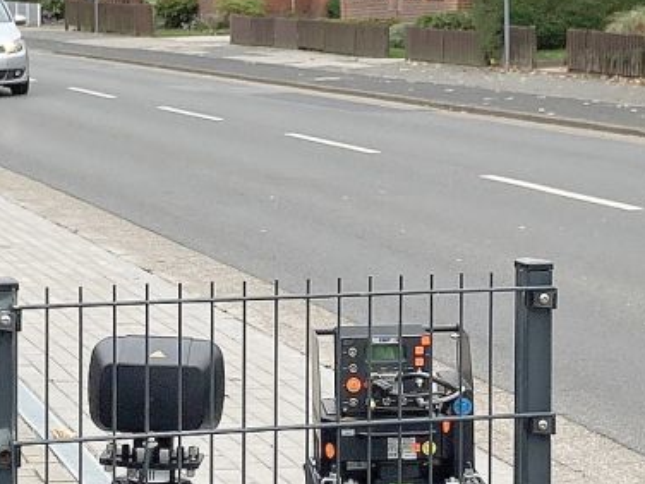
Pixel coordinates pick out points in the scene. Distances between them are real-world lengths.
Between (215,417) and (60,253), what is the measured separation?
10.1 metres

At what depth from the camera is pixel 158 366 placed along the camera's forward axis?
4113 mm

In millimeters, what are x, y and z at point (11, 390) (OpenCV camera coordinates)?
(-548, 261, 3879)

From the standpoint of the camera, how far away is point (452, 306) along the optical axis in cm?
1202

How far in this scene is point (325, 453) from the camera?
4.18 meters

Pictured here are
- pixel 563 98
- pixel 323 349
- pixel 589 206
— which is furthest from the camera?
pixel 563 98

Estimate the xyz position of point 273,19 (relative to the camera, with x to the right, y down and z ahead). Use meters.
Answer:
(-1.08, -4.90, 48.78)

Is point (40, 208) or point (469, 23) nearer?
point (40, 208)

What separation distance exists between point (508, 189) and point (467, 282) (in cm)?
546

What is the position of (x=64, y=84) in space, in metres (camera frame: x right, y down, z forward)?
(-4.18, -2.54, 35.72)

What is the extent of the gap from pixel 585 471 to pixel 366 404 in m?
4.33

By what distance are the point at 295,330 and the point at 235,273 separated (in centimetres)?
225

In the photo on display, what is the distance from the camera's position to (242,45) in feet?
166

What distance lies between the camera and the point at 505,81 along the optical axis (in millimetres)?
34131

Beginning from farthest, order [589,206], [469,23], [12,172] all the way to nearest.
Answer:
[469,23]
[12,172]
[589,206]

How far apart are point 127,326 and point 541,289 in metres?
6.46

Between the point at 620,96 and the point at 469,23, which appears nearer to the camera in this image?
the point at 620,96

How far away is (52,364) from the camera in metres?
9.85

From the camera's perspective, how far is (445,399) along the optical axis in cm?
417

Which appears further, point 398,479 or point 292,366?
point 292,366

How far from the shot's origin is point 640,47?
33073 millimetres

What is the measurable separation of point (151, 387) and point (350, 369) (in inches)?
14.7

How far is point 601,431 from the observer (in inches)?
358
